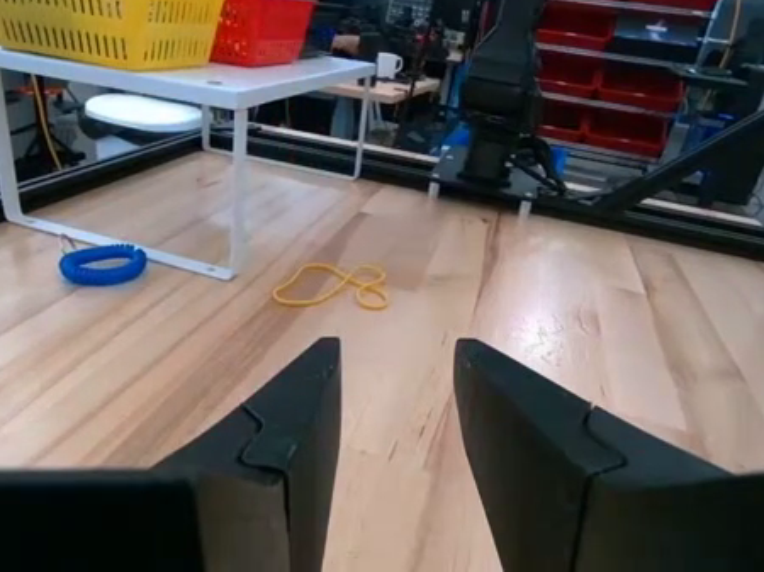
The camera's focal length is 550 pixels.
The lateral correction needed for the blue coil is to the left.
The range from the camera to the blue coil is 0.376 meters.
